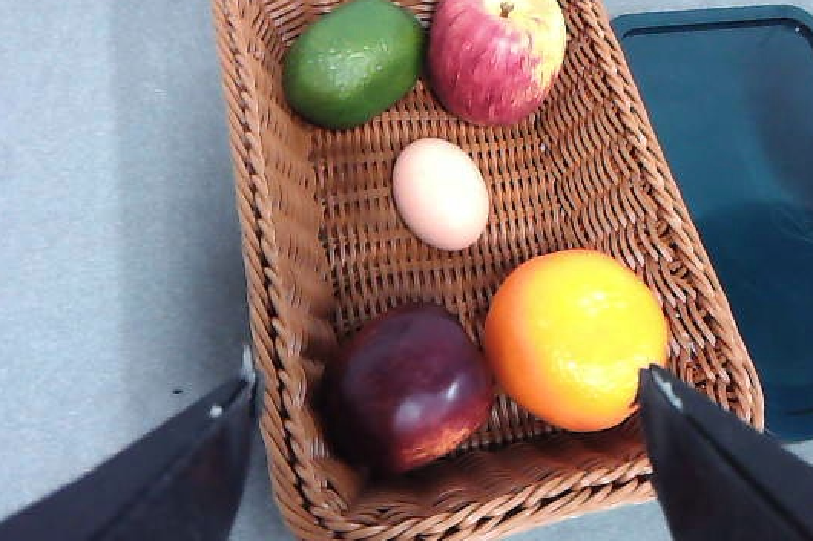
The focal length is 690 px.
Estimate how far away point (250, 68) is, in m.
0.32
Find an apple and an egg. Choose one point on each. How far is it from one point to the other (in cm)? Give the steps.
Apple: pixel (496, 46), depth: about 33.4 cm
Egg: pixel (439, 184), depth: about 32.6 cm
Difference in the image plane: about 7.2 cm
Depth difference = 33.4 - 32.6 = 0.8 cm
Distance = sqrt(difference in the image plane^2 + depth difference^2) = sqrt(7.2^2 + 0.8^2) = 7.2 cm
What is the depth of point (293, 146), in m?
0.35
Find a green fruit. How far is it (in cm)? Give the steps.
Pixel: (356, 60)
Edge pixels: (295, 109), (413, 15)
Size in the image = sqrt((413 - 295)^2 + (109 - 15)^2) = 151 px
Physical size: about 7.7 cm
Depth = focal length * physical size / size in the image = 690 * 7.7 / 151 = 35.2 cm
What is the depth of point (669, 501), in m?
0.11
